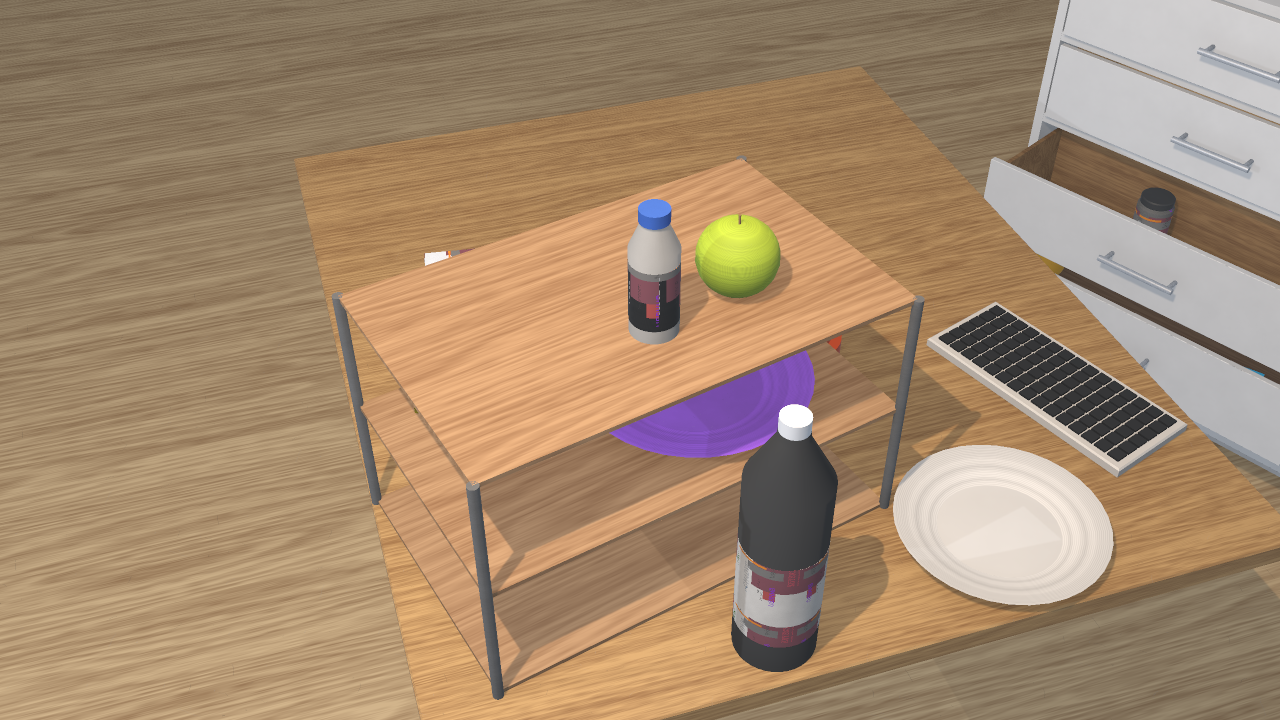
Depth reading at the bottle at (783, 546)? 1.20 metres
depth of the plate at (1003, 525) 1.47 metres
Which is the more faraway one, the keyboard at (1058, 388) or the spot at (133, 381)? the spot at (133, 381)
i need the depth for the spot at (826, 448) 1.56 metres
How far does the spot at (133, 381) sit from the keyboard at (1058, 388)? 1.91 metres
